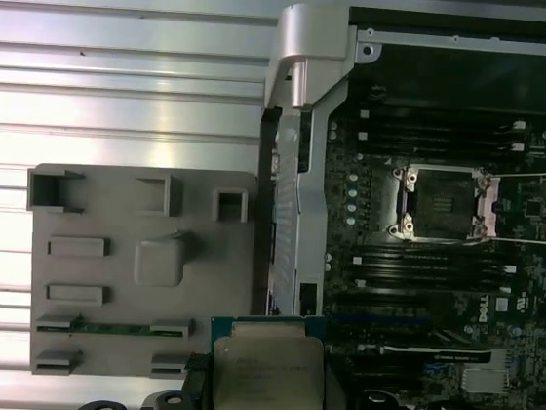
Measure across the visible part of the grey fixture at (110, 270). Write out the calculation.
Real size ≈ 21.7 cm
Edges: (32, 268), (252, 275)
Size in pixels = √((252 − 32)² + (275 − 268)²) = 220 px
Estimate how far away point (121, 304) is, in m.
0.381
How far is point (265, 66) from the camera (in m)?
0.384
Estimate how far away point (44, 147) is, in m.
0.380
